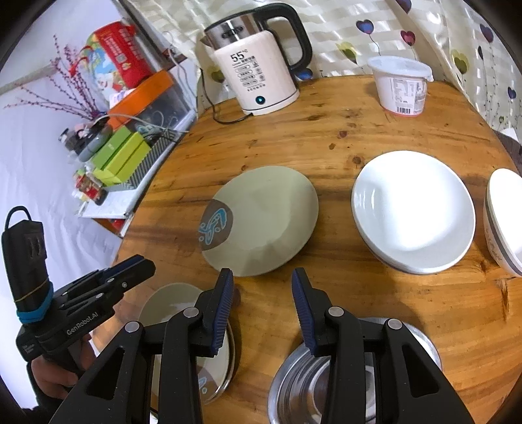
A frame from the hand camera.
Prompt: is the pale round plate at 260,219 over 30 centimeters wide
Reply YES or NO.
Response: NO.

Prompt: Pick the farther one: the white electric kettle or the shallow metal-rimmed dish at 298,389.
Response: The white electric kettle.

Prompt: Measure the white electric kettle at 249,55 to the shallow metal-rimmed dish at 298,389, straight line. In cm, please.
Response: Around 48.0 centimeters.

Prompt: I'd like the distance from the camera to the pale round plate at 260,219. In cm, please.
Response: Around 23.6 centimeters.

